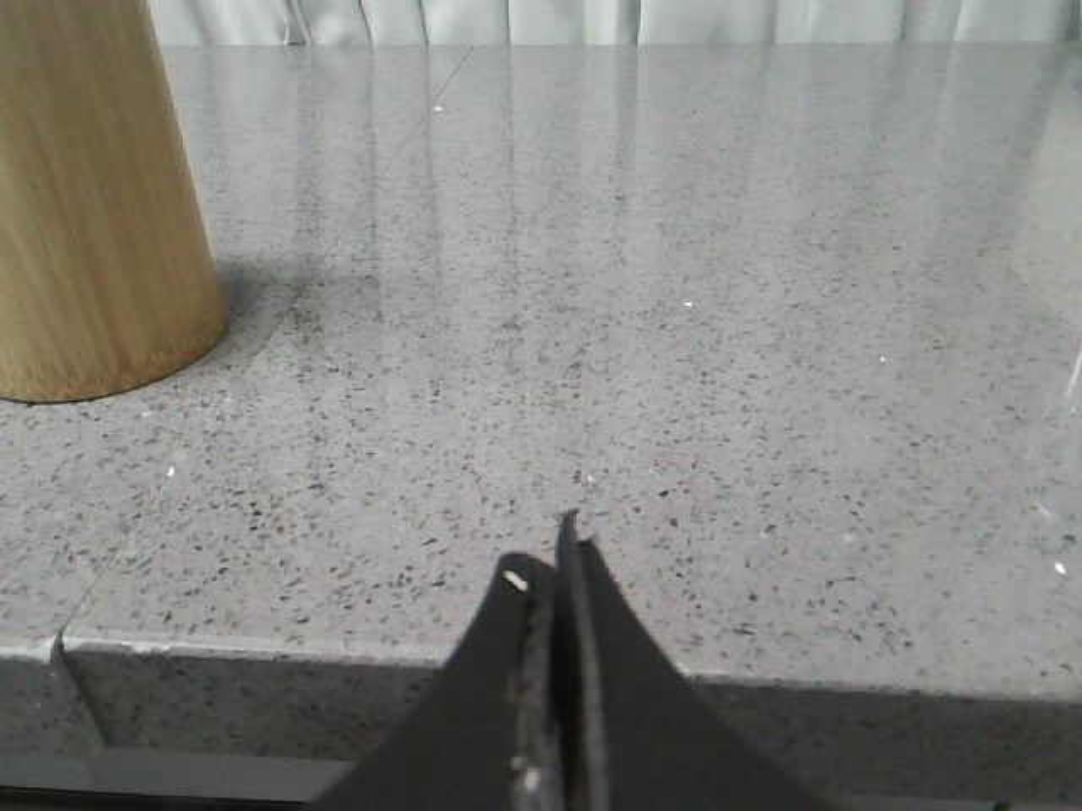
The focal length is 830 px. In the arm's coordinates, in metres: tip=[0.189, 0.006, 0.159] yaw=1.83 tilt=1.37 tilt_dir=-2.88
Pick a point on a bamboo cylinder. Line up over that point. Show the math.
Bamboo cylinder: pixel (93, 205)
Spot straight below the gripper: below the image
Gap right in the image: about -0.127 m
Gap up in the image: about 0.146 m
Image right, in the arm's axes = (cos(yaw), sin(yaw)) = (cos(1.83), sin(1.83)) = (-0.256, 0.967)
Image up, in the arm's axes = (-sin(yaw), cos(yaw)) = (-0.967, -0.256)
Move = gap right * image right + gap up * image up = -0.127 * (-0.256, 0.967) + 0.146 * (-0.967, -0.256) = (-0.109, -0.160) m
Target = tip + move = (0.189, 0.006) + (-0.109, -0.160) = (0.080, -0.154) m
Length of the move = sqrt((-0.109)^2 + (-0.160)^2) = 0.194 m
Lined up before moving (within 0.02 m)? 0.194 >= 0.02, so no
